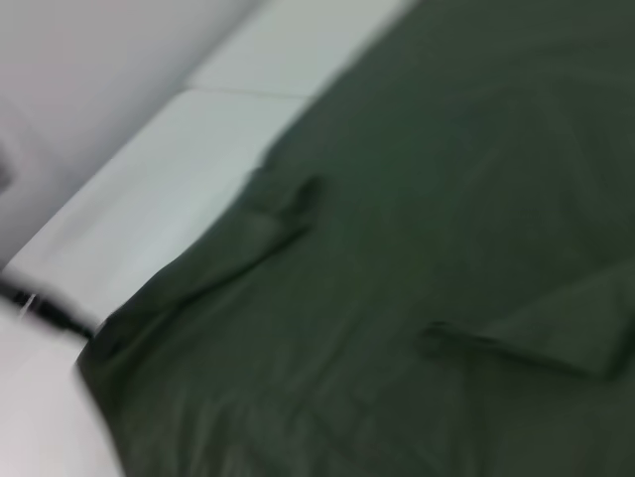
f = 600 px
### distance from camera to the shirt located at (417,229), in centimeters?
48.7 cm

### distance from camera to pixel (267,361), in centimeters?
47.1 cm

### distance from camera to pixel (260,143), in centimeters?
71.0 cm

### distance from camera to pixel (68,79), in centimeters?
87.7 cm

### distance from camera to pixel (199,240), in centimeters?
61.2 cm

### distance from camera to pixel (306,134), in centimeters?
67.0 cm

